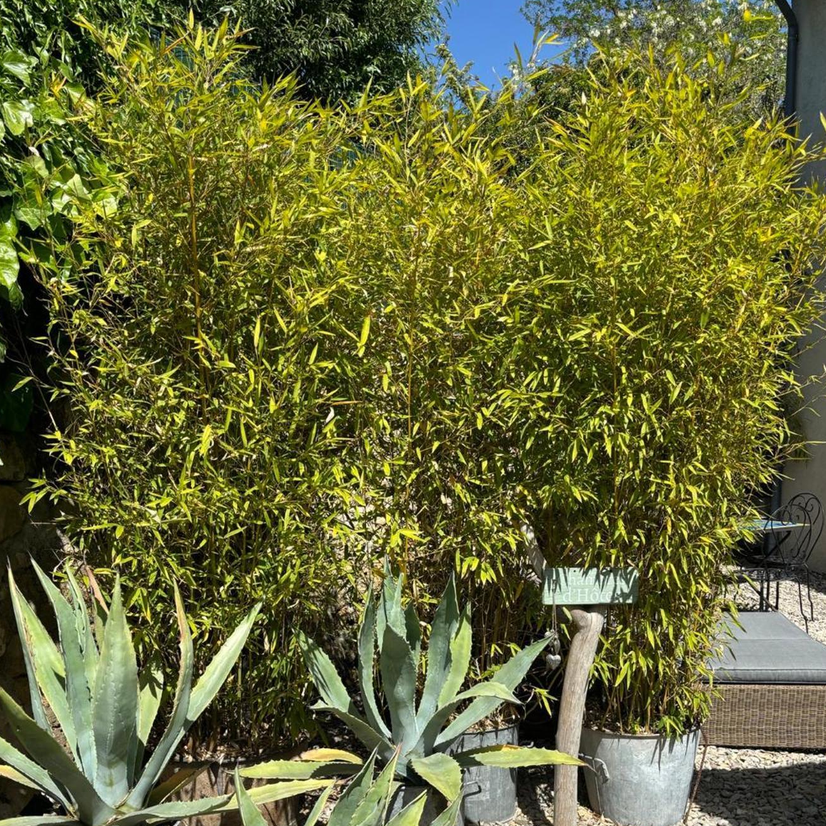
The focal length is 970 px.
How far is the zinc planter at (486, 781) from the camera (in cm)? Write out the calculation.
Endpoints: (488, 730), (491, 825)
Real span ≈ 32.2 cm
Apparent span = √((491 − 488)² + (825 − 730)²) = 95 px
Depth = focal length × real span / apparent span = 970 × 32.2 / 95 = 328.8 cm
